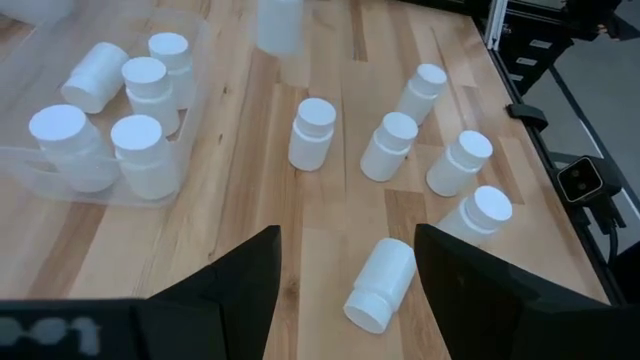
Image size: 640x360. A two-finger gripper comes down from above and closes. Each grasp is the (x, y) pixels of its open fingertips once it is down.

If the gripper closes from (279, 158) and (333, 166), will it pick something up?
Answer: No

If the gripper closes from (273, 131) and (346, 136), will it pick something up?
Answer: Yes

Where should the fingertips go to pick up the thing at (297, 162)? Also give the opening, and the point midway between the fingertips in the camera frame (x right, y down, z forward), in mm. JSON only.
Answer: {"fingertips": [[281, 126], [340, 141]], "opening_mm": 60, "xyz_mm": [-11, -49, 324]}

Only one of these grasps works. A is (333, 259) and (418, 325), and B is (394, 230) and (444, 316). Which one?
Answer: A

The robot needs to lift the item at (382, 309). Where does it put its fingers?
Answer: [[346, 267], [407, 307]]

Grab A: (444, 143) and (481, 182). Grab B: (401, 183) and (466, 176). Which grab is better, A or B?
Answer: A

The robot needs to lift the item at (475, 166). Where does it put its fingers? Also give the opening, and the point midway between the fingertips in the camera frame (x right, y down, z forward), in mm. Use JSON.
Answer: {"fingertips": [[435, 146], [483, 181]], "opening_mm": 60, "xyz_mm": [145, -21, 342]}

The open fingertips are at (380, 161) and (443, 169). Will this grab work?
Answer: No

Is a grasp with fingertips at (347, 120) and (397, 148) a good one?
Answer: No

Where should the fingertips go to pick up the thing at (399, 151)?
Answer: [[362, 133], [415, 160]]

